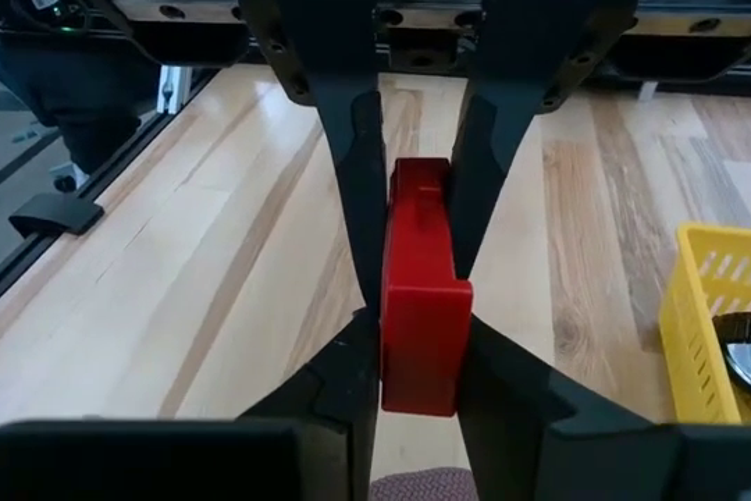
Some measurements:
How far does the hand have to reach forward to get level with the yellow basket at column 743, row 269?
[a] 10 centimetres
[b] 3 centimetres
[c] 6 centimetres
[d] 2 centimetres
a
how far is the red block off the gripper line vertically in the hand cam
2 centimetres up.
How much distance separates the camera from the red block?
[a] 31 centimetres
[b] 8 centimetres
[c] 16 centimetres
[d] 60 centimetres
b
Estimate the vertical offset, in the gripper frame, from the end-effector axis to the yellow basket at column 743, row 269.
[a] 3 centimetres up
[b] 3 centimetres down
b
